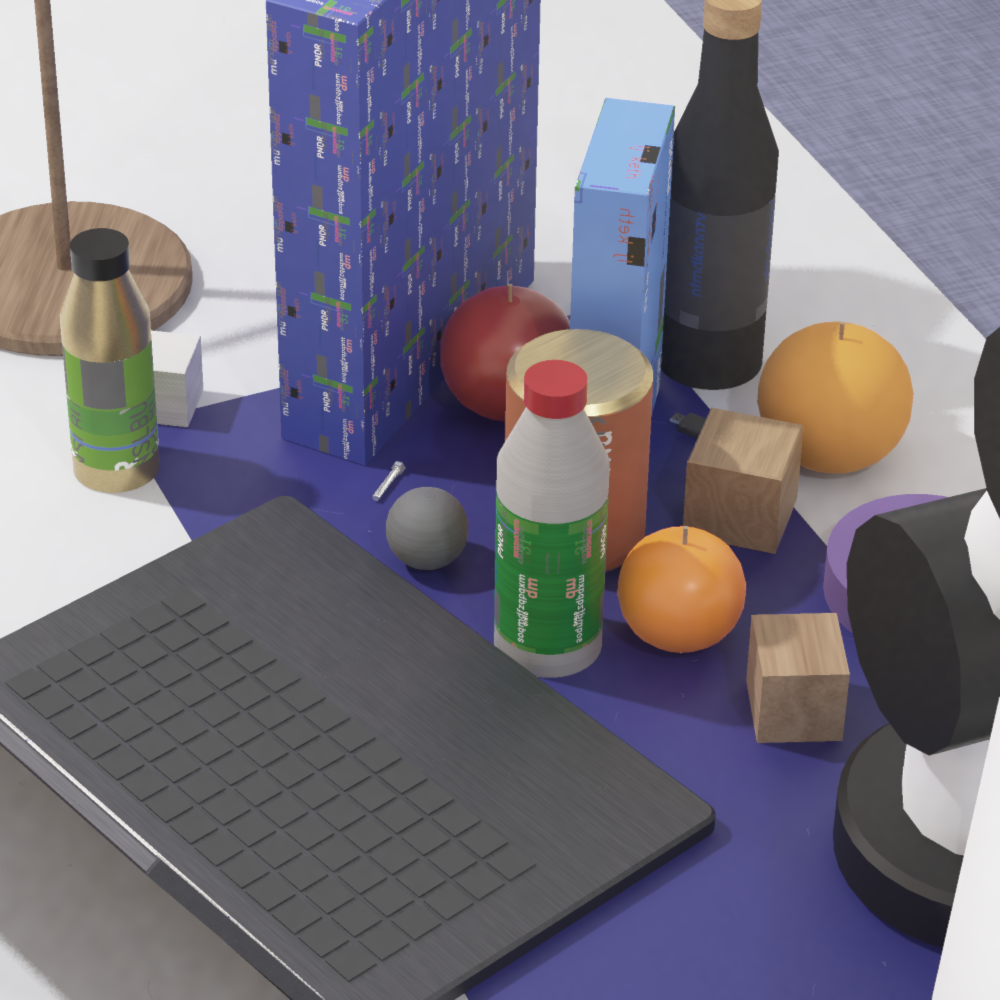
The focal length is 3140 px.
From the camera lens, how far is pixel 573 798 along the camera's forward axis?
1.472 m

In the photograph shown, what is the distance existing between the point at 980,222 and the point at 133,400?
1637 millimetres

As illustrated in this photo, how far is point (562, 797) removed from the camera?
147.3cm

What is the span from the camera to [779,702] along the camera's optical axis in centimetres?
150.7

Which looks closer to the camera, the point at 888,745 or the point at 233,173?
the point at 888,745

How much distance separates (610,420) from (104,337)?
0.875ft

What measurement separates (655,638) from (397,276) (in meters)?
0.251

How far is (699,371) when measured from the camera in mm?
1747

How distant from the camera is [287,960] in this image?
4.552 feet

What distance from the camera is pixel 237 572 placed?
1.601 metres

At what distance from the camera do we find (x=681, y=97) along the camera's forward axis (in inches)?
79.01

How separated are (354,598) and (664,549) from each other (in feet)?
0.529

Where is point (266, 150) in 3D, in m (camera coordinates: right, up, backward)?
(-0.145, 0.217, -1.949)

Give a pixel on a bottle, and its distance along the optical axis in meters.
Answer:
(108, 367), 1.622 meters

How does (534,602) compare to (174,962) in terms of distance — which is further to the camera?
(534,602)

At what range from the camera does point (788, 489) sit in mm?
1637

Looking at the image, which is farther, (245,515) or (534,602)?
(245,515)

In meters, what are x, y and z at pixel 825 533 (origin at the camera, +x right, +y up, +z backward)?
(0.172, -0.018, -1.654)
